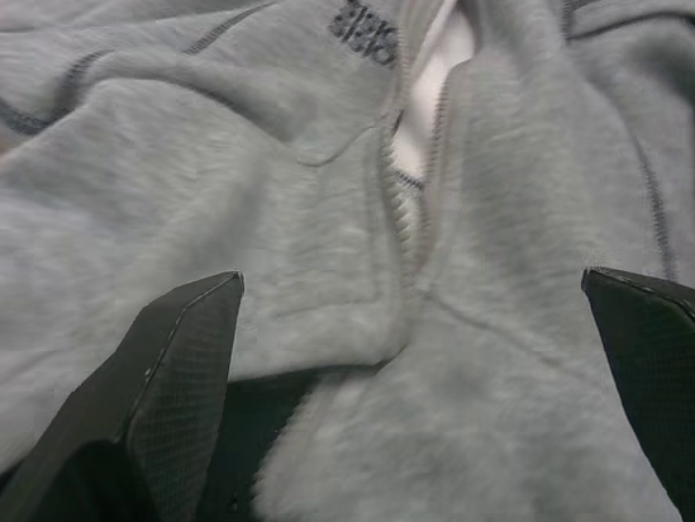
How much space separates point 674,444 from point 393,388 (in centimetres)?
7.0

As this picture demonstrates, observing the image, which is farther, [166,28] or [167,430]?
[166,28]

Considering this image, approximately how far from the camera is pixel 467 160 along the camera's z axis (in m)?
0.170

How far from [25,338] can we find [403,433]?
90mm

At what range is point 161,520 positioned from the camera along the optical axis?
6.5 cm

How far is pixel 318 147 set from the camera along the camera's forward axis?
0.596 ft

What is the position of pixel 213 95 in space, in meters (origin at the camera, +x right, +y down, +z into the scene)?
(-0.047, -0.058, 0.175)

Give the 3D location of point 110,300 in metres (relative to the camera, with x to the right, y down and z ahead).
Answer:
(-0.055, 0.009, 0.117)

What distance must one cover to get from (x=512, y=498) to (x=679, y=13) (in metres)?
0.238

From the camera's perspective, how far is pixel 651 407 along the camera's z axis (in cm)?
8.0

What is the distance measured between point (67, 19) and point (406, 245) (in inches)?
6.32

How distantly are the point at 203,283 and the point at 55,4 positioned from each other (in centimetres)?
17.1

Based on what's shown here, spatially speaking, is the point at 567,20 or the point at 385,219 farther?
the point at 567,20

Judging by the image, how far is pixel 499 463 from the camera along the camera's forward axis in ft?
0.414

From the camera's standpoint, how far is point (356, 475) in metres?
0.122

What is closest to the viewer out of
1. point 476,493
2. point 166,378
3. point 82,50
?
point 166,378

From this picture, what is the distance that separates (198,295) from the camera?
0.268 ft

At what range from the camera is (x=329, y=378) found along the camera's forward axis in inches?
5.23

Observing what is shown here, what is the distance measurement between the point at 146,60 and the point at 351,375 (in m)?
0.126

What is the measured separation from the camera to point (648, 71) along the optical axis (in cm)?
21.7

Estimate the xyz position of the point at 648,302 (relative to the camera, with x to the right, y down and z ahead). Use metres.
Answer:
(0.050, 0.007, 0.081)

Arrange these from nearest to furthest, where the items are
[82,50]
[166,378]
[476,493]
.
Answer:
[166,378] < [476,493] < [82,50]

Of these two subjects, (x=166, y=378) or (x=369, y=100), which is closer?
(x=166, y=378)
